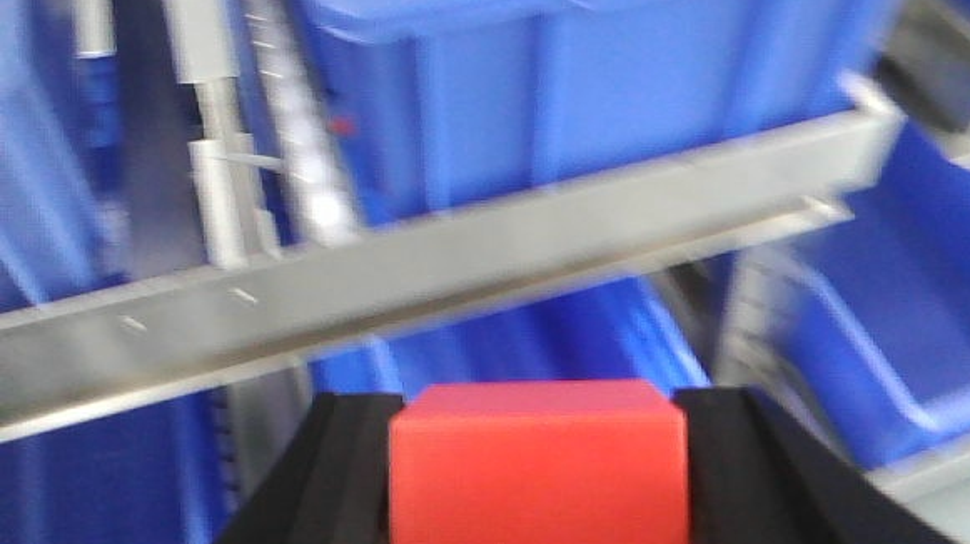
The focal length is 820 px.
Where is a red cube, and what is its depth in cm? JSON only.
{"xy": [540, 511], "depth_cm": 9.5}
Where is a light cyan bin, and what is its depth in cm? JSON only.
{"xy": [531, 15], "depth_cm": 42.3}
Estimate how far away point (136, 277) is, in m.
0.461
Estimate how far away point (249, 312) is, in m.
0.491
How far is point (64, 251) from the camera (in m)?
0.437
